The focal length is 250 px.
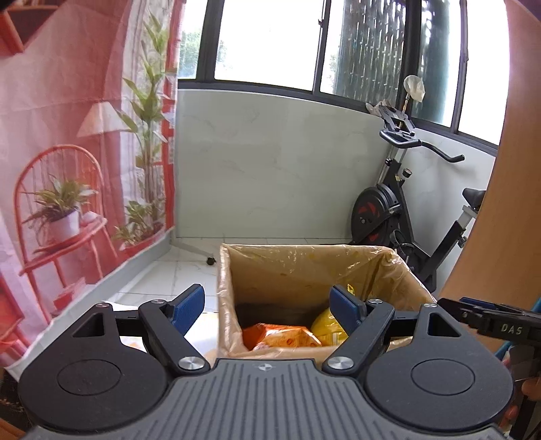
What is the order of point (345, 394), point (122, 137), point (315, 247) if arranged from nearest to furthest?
point (345, 394) < point (315, 247) < point (122, 137)

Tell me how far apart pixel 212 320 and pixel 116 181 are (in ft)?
2.515

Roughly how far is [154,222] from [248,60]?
118.0 cm

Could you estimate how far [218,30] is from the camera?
4.042 feet

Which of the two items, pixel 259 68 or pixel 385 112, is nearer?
pixel 385 112

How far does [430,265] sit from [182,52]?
1905 millimetres

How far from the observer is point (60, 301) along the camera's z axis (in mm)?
687

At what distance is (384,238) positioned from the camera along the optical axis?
1388mm

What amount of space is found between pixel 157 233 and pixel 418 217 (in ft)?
5.228

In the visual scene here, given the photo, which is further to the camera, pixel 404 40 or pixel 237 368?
pixel 404 40

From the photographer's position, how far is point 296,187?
67.33 inches

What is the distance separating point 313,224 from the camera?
188.0 centimetres

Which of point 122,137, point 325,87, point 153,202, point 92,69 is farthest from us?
point 325,87

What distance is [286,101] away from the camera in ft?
4.658

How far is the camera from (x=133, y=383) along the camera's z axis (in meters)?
0.047

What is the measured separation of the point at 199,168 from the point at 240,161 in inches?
10.35

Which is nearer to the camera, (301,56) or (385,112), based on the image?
(385,112)

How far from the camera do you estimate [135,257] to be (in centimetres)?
117.9

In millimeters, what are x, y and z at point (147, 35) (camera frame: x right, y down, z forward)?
(-527, -841, 756)

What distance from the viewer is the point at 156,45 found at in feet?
2.743

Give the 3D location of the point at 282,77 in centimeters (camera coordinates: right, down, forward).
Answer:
(9.0, -102.6, 148.4)

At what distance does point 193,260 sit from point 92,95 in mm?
1085

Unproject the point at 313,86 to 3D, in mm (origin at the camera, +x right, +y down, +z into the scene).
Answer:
(306, -987, 1519)
